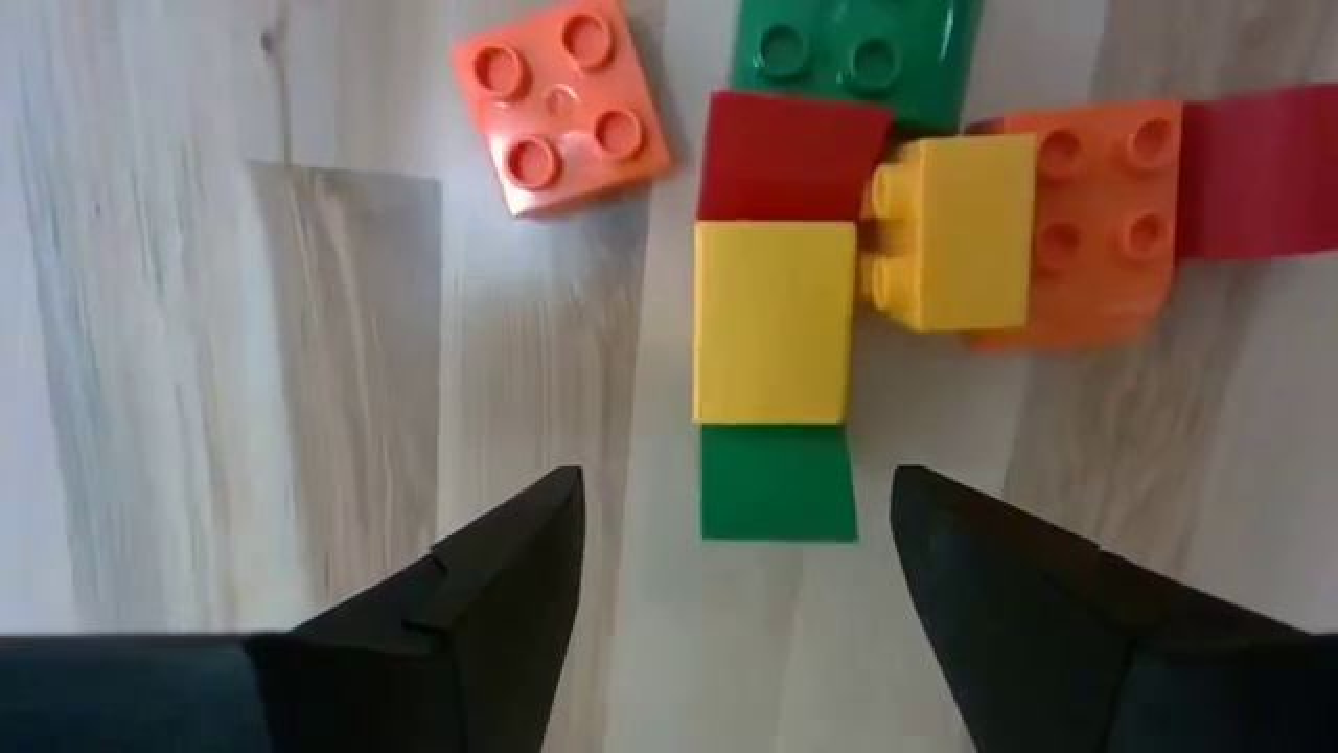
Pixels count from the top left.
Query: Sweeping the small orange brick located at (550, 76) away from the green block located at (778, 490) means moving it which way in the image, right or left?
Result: left
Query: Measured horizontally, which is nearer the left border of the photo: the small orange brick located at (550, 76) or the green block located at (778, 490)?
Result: the small orange brick
